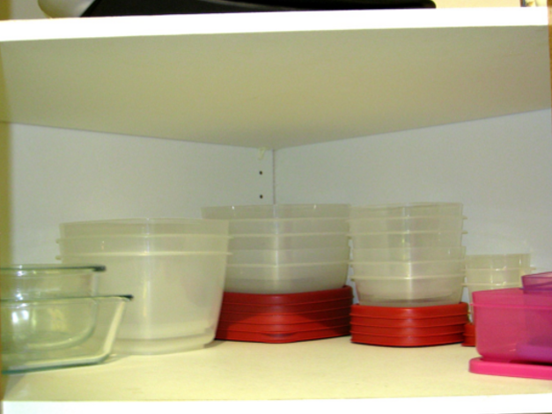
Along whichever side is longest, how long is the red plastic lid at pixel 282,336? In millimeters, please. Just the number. 176
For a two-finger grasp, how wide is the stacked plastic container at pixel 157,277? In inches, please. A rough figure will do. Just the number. 9
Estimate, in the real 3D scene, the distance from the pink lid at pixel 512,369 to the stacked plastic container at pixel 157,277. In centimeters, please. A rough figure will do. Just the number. 43
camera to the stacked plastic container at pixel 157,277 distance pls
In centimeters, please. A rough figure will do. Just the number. 111
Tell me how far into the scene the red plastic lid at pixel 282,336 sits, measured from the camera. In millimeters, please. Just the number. 1218
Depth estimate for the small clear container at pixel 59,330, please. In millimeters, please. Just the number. 1057
